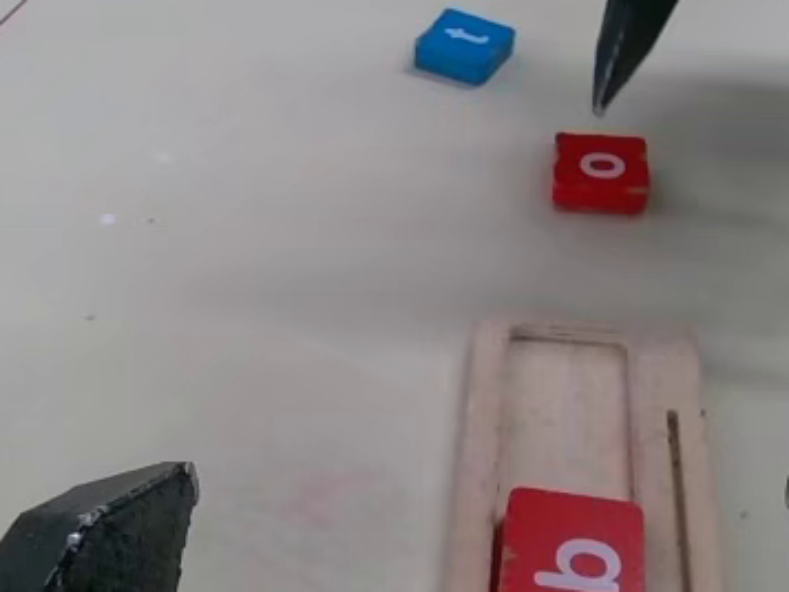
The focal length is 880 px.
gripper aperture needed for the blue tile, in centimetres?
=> That'd be about 3.2 centimetres.
